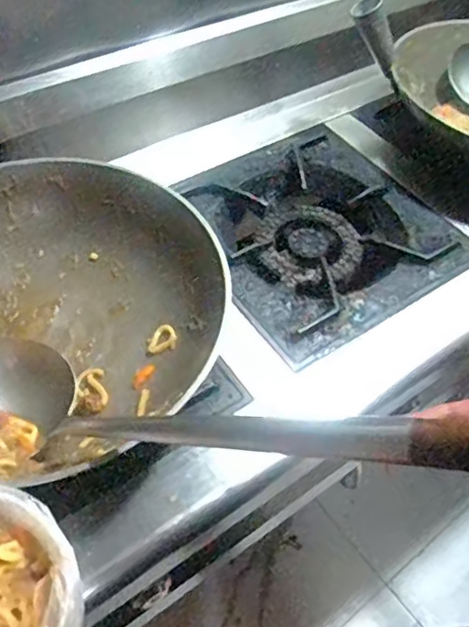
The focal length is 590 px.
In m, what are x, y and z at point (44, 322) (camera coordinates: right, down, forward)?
(-0.186, 0.008, 0.579)

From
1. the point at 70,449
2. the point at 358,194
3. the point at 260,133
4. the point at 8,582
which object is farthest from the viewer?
the point at 260,133

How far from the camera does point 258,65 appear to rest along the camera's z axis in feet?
2.752

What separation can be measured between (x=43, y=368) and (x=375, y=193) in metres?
0.475

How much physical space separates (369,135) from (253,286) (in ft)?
1.172

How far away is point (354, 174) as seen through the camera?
776mm

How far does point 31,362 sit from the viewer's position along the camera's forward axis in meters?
0.496

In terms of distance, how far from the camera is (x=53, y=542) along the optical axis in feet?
1.209

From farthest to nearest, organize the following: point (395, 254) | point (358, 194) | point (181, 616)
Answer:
point (181, 616) → point (358, 194) → point (395, 254)

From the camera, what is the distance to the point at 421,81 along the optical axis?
0.831 m

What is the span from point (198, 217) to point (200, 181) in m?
0.166

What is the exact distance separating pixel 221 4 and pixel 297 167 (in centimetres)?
41.5

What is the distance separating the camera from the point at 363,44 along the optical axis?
0.756 meters

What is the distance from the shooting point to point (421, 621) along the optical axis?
1232 mm

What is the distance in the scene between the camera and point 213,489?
1.661 ft

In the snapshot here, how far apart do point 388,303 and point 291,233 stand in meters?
0.164

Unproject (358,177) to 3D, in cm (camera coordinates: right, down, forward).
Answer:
(16.3, -17.9, 77.5)

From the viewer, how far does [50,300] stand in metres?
0.594

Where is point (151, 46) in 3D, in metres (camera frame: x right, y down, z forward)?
(-0.150, -0.484, 1.047)

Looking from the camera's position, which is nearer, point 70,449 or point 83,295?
point 70,449

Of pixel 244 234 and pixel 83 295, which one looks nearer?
pixel 83 295

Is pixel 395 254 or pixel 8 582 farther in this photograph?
pixel 395 254

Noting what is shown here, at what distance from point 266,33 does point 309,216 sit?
10.69 inches
